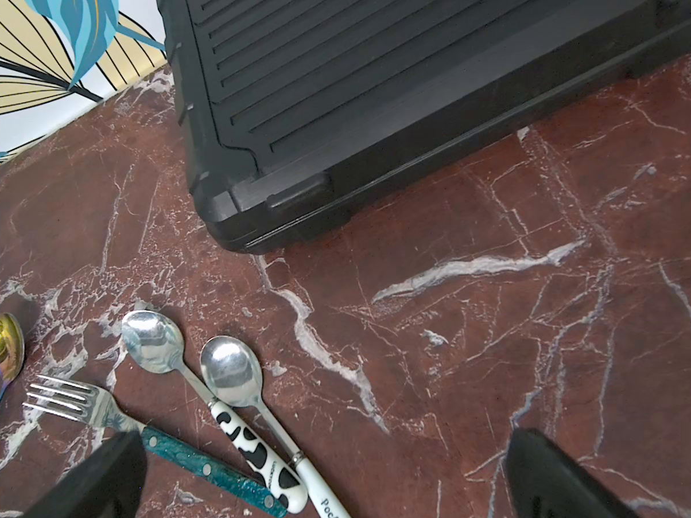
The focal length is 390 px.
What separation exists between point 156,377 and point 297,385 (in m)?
0.116

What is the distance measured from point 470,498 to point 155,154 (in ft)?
1.195

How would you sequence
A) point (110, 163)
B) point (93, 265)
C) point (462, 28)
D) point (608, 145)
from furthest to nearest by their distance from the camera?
1. point (110, 163)
2. point (93, 265)
3. point (608, 145)
4. point (462, 28)

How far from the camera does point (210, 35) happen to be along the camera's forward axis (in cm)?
27.5

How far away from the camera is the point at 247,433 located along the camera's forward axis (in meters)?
0.249

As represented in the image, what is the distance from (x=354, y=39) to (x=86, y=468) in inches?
9.36

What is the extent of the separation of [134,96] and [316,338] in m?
0.335

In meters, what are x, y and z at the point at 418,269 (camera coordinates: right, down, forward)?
(0.048, 0.006, 0.263)

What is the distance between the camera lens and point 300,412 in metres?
0.256

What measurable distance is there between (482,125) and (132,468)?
0.230m

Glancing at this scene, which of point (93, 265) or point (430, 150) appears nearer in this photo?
point (430, 150)

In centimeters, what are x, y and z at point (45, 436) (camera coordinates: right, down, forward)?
(-24.0, 13.2, 30.5)

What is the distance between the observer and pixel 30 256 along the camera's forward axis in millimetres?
372

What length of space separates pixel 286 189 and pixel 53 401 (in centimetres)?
25.4

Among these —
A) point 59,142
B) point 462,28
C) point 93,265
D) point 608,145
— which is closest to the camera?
point 462,28

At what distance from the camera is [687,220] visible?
22.9 centimetres

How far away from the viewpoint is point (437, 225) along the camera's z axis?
0.878ft

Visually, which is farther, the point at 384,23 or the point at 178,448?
the point at 178,448

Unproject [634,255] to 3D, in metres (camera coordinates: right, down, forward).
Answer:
(0.164, -0.003, 0.231)

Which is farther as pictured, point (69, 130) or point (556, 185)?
point (69, 130)

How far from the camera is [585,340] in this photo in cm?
22.6

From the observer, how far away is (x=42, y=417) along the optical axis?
0.310 metres

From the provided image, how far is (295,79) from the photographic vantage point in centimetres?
23.9
